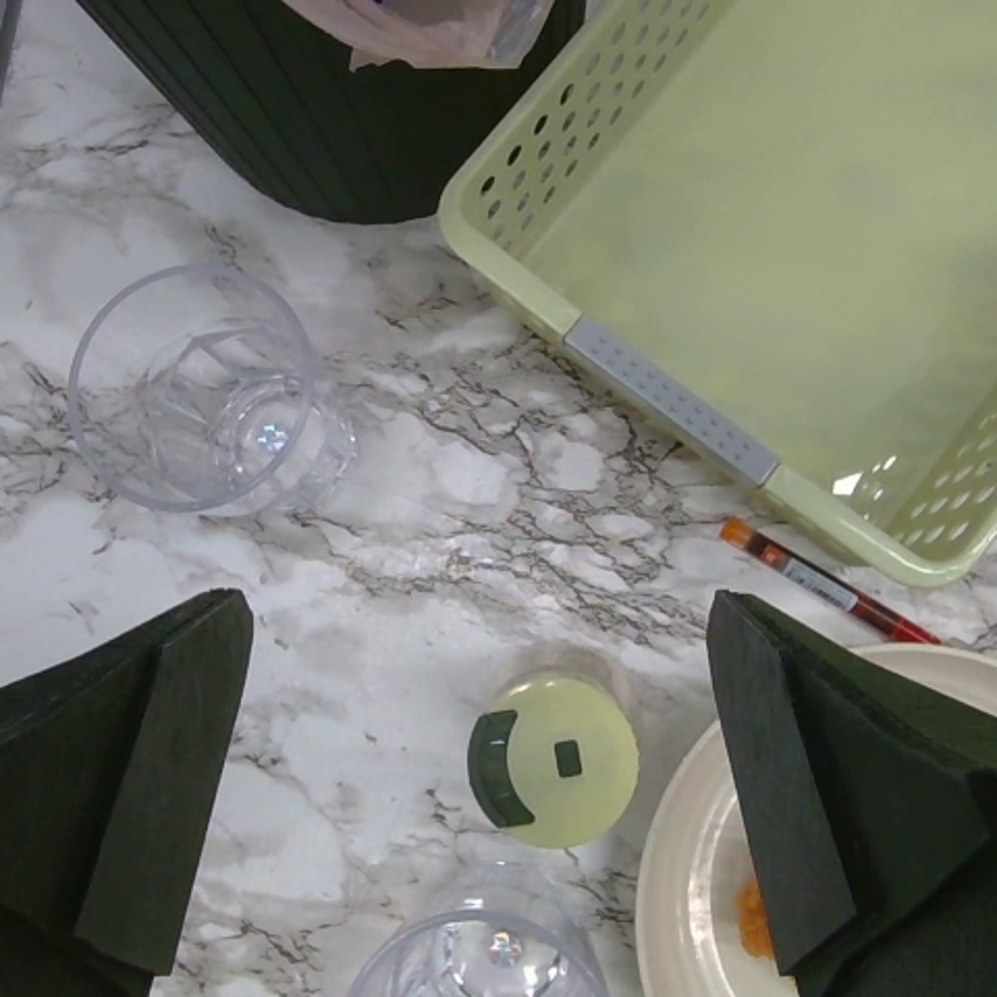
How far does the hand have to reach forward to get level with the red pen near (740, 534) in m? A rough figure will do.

0.12 meters

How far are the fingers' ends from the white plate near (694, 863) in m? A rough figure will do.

0.21 meters

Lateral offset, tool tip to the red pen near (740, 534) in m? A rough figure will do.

right by 0.10 meters

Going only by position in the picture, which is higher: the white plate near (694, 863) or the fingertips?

the fingertips

